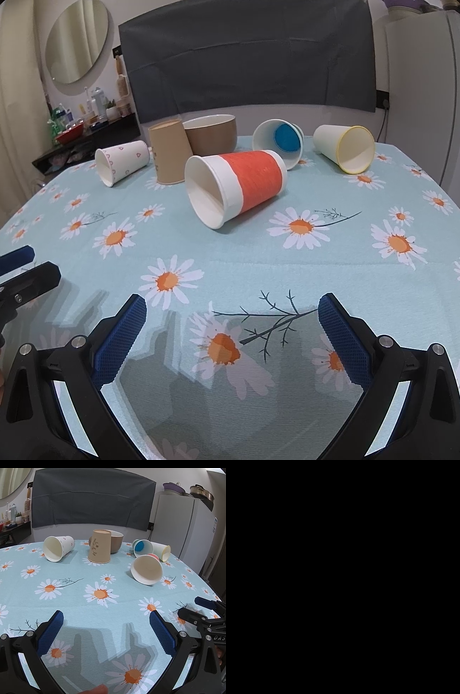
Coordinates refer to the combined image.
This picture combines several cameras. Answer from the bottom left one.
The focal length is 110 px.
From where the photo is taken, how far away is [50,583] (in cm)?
19.8

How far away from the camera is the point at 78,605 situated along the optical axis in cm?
17.0

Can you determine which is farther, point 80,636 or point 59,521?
point 59,521

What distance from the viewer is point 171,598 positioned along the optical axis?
8.95 inches

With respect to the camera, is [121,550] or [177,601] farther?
[121,550]

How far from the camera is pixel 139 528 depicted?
1004 mm

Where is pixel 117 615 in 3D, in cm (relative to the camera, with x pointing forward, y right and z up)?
(17.0, 0.7, -5.7)

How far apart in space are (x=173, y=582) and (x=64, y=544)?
334 mm

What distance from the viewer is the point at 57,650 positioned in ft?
0.338

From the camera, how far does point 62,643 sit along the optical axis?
11.4 centimetres

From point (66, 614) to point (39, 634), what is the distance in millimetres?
94

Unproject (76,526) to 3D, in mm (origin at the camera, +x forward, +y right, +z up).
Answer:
(835, -321, 495)

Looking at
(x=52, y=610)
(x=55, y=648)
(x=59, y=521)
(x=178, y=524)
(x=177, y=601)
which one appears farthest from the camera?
(x=59, y=521)

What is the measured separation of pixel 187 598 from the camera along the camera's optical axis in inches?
9.48

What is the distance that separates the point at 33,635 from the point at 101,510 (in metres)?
1.002

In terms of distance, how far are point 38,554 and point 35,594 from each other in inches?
7.90

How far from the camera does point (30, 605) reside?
14.4cm
